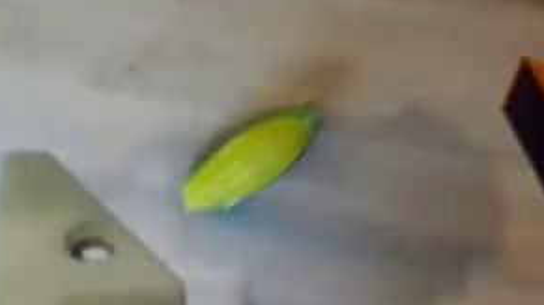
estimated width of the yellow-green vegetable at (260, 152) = 0.036 m
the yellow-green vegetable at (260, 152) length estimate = 0.100 m
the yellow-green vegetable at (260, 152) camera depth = 0.402 m
